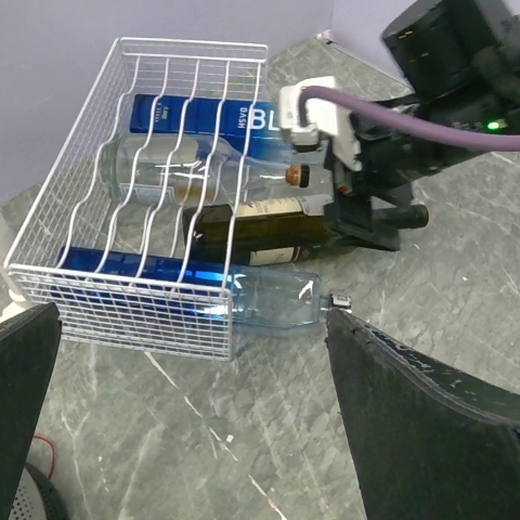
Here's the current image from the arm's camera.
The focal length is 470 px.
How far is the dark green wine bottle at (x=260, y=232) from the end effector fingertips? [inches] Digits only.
14.3

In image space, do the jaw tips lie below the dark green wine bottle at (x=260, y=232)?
yes

